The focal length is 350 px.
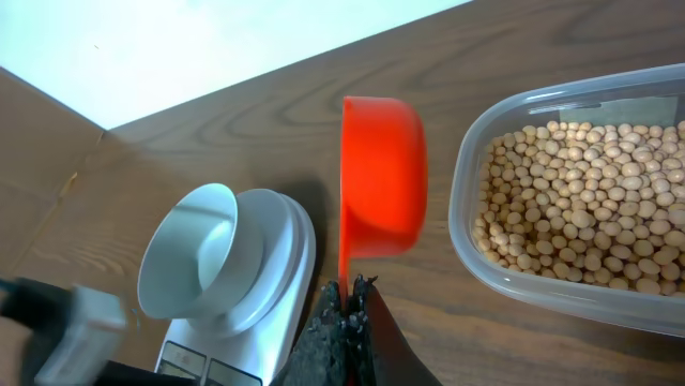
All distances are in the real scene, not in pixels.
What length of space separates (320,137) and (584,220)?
28.4 cm

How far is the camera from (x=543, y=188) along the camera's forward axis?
7.12 inches

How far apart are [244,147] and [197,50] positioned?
0.204 metres

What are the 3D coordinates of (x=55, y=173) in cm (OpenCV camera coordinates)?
(-69.9, -4.4, 84.7)

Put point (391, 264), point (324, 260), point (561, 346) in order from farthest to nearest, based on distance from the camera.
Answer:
point (324, 260) → point (391, 264) → point (561, 346)

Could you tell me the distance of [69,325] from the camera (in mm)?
186

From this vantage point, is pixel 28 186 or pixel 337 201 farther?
pixel 28 186

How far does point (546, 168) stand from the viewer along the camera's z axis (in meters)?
0.186

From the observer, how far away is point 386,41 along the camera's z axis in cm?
42.3

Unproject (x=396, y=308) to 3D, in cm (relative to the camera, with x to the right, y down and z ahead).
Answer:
(4.2, 8.5, 25.2)

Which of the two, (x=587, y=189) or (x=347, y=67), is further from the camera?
(x=347, y=67)

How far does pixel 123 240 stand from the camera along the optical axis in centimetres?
54.8

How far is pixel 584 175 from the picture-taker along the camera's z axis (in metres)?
0.175

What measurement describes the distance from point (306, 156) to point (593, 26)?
28.7 cm

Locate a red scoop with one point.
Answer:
(382, 176)

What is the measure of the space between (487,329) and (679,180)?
0.124 meters

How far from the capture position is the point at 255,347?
0.904 feet

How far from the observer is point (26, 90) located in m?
0.806
